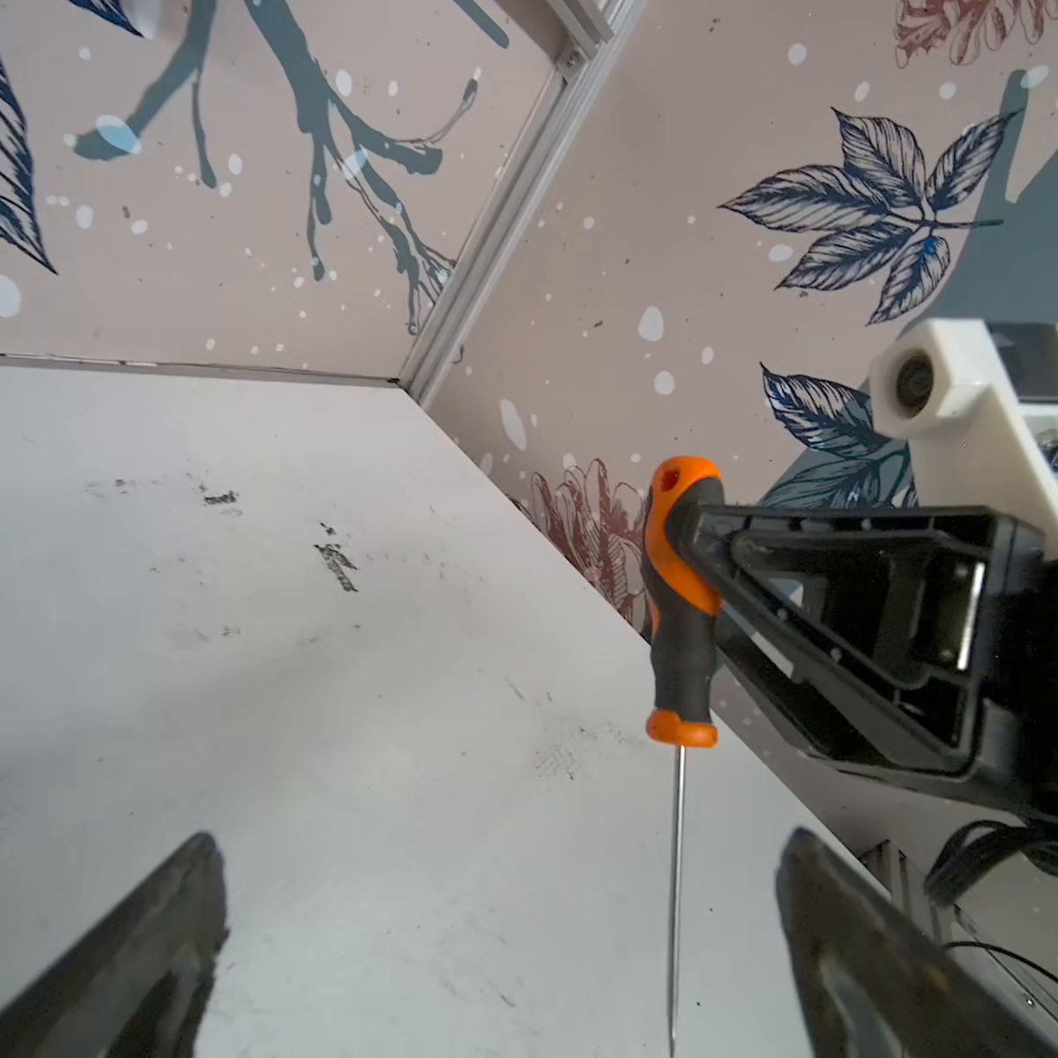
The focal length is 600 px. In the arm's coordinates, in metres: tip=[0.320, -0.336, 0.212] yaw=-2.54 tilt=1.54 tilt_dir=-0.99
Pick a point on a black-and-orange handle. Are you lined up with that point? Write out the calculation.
Black-and-orange handle: at (686, 479)
Spot straight below the gripper: below the picture
Offset right in the picture ≈ 0.043 m
Offset up in the picture ≈ 0.101 m
Picture right, in the arm's axes = (cos(yaw), sin(yaw)) = (cos(-2.54), sin(-2.54)) = (-0.824, -0.566)
Picture up, in the arm's axes = (-sin(yaw), cos(yaw)) = (0.566, -0.824)
Move = offset right × picture right + offset up × picture up = 0.043 × (-0.824, -0.566) + 0.101 × (0.566, -0.824) = (0.022, -0.108) m
Goal = tip + move = (0.320, -0.336) + (0.022, -0.108) = (0.342, -0.444) m
Length of the move = √(0.022² + (-0.108)²) = 0.110 m
Lined up (within 0.02 m)? 0.110 ≥ 0.02, so no
